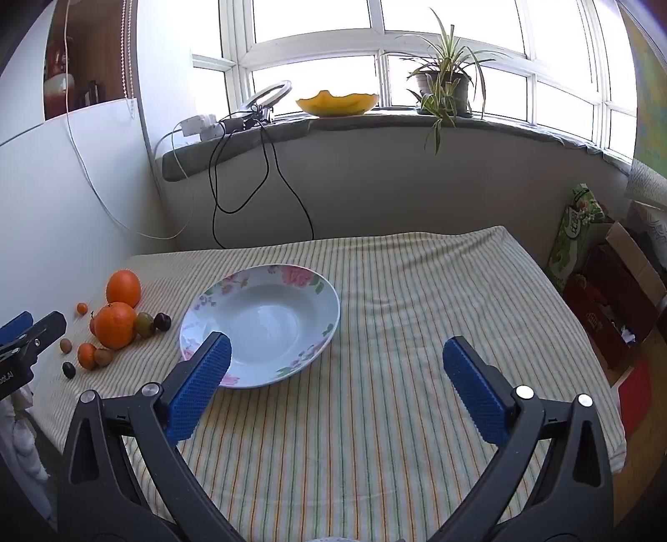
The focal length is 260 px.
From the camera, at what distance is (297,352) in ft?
0.763

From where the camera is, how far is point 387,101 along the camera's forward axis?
1.073 m

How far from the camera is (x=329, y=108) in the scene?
0.476 m

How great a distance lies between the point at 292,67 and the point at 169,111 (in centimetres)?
74.8

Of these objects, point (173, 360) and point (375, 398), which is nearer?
point (375, 398)

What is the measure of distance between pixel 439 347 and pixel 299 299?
165 millimetres

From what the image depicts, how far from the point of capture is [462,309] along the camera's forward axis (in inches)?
10.62

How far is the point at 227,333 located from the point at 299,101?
49.9cm

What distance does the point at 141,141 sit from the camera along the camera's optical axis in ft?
1.615

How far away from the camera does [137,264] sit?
1.455 feet

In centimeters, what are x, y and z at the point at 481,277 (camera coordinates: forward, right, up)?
(31.0, 20.0, -1.8)

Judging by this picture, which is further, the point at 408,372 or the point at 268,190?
the point at 268,190

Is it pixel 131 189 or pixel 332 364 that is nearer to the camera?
pixel 332 364

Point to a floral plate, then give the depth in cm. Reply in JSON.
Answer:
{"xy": [325, 298], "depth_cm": 27.7}

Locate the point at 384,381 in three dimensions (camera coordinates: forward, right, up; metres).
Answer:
(0.211, 0.045, -0.106)

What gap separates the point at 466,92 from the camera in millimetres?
398

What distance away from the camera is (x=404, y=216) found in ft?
1.954

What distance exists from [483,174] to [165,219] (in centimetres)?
86.8
